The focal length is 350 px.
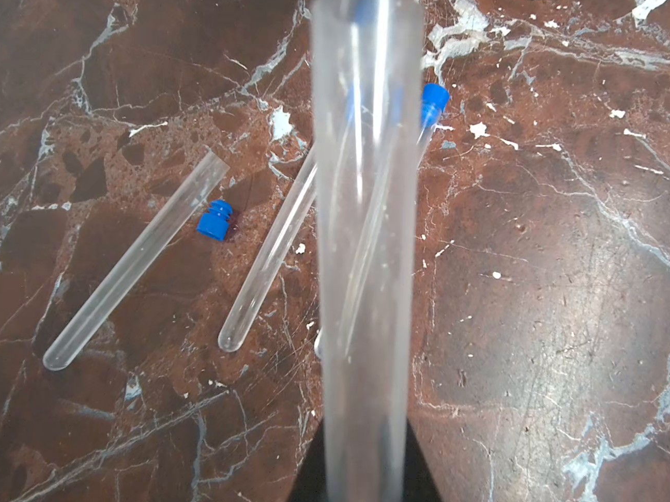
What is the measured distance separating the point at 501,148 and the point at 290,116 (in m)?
0.133

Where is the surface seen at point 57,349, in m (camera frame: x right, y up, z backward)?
(-0.159, -0.053, -0.220)

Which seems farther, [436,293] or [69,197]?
[69,197]

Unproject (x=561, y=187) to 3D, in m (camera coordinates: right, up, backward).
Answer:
(0.132, 0.035, -0.190)

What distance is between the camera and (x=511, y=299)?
0.187 metres

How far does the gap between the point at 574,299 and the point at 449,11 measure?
0.185 metres

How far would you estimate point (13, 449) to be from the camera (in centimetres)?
22.5

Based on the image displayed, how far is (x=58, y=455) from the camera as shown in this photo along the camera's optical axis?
22.0 centimetres

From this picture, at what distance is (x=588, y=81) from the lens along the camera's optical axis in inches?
7.69

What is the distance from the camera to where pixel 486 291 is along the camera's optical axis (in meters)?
0.190

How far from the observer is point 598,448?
170 millimetres

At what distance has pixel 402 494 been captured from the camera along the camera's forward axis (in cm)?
6.6

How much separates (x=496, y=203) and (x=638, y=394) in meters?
0.118

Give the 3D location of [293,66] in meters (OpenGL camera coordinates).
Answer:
(-0.026, 0.115, -0.230)

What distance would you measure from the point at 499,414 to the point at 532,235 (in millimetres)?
94

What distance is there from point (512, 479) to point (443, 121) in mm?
189

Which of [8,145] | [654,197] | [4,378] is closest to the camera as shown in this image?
[654,197]

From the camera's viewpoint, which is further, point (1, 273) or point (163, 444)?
point (1, 273)

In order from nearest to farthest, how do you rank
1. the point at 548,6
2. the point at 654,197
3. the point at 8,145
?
the point at 654,197 → the point at 548,6 → the point at 8,145

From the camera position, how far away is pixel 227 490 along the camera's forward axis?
0.657 feet

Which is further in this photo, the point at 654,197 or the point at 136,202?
the point at 136,202

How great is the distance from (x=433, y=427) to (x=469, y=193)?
0.124m

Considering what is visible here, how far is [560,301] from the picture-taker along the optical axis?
18.2 cm
